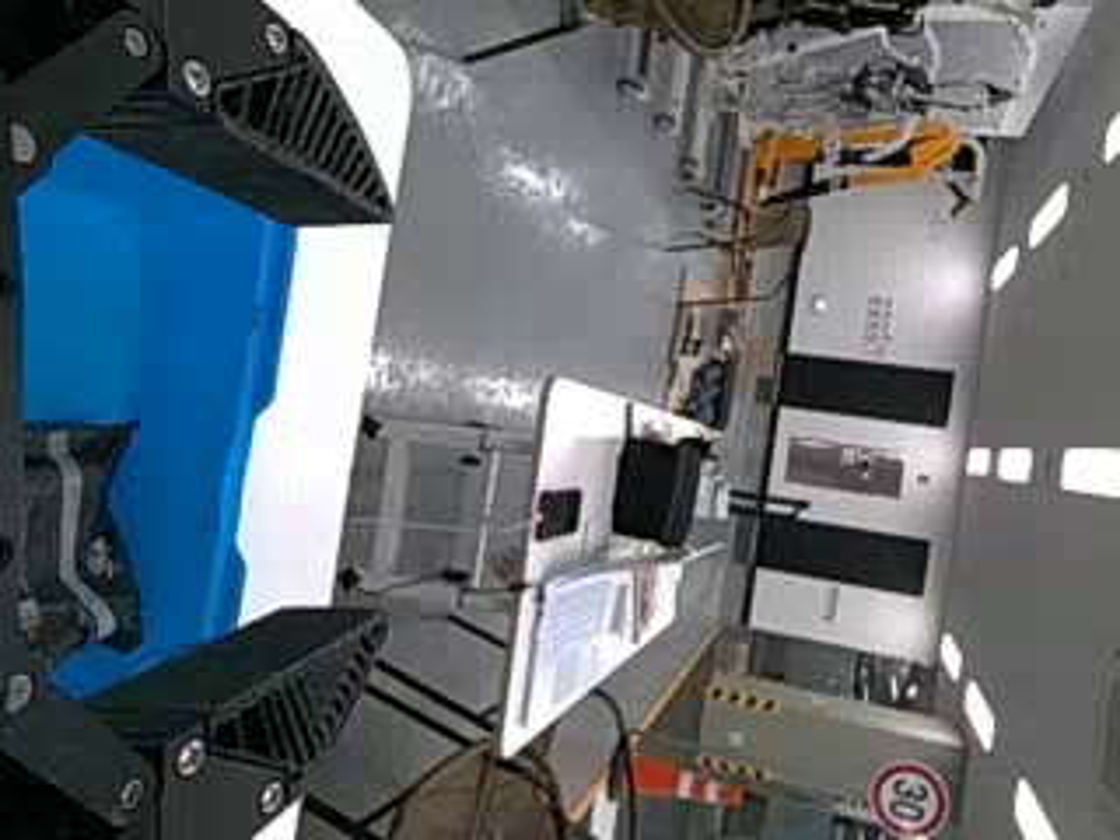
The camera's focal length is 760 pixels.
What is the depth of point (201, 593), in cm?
39.7
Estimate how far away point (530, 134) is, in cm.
254.4
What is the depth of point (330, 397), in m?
0.581
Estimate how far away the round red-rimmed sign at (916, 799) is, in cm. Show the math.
Real size ≈ 46.4 cm
Edge pixels: (869, 799), (950, 799)
Size in pixels = 950 - 869 = 81 px
Distance = focal length × real size / size in pixels = 760 × 46.4 / 81 = 435.4 cm
